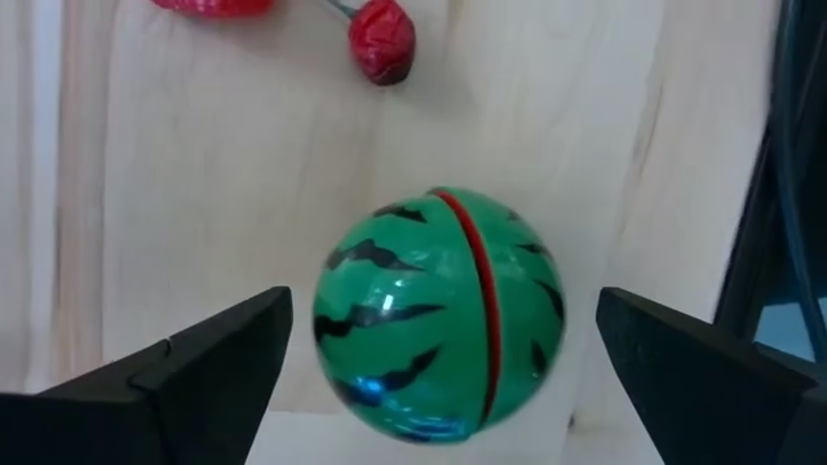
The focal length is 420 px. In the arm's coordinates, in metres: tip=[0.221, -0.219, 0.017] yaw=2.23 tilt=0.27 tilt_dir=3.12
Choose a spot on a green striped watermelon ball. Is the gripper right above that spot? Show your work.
Green striped watermelon ball: at (439, 322)
Where the gripper would land: (455, 309)
Error right in the picture ≈ -0.010 m
Error up in the picture ≈ 0.007 m (measured parallel to the ground, though from here the point appears below the landing spot)
Picture right, in the arm's axes = (cos(yaw), sin(yaw)) = (cos(2.23), sin(2.23)) = (-0.612, 0.790)
Picture up, in the arm's axes = (-sin(yaw), cos(yaw)) = (-0.790, -0.612)
Move = error right × picture right + error up × picture up = -0.010 × (-0.612, 0.790) + 0.007 × (-0.790, -0.612) = (0.001, -0.012) m
Goal = tip + move = (0.221, -0.219) + (0.001, -0.012) = (0.222, -0.231) m
Length of the move = √(0.001² + (-0.012)²) = 0.012 m
Lined up (within 0.02 m)? 0.012 < 0.02, so yes
